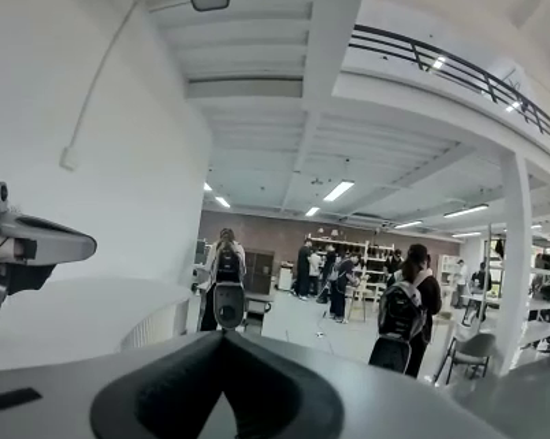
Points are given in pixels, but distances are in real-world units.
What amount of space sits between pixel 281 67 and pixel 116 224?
1911 mm

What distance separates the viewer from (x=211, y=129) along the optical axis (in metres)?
2.788

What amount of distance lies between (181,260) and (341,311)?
3.695m

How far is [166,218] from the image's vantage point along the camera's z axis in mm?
1747

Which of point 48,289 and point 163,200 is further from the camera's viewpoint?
point 163,200

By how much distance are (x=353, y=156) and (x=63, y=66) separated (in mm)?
3610

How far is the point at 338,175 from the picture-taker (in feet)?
13.805

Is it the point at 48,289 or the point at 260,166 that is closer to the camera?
the point at 48,289

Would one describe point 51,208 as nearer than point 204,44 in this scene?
Yes

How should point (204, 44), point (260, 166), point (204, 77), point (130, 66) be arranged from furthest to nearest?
point (260, 166) > point (204, 77) > point (204, 44) > point (130, 66)

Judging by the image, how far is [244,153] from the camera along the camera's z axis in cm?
357.4

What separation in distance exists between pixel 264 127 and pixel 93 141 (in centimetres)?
225.6

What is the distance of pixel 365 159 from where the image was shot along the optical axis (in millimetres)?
3399

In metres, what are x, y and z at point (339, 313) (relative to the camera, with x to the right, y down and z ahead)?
(1.495, 2.040, 4.364)

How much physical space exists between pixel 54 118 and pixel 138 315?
958mm

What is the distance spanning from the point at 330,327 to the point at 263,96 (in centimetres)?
399.5

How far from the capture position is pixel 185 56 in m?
1.508

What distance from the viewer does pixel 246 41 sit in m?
1.418

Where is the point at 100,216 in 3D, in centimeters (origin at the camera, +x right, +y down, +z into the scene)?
(-98.5, -3.0, 92.1)

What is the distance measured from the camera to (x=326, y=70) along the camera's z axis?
1.466 m

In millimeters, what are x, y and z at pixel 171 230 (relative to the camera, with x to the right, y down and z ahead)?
(-1021, 103, 1887)

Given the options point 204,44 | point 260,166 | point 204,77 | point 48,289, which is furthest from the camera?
point 260,166

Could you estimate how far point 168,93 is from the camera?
1520mm
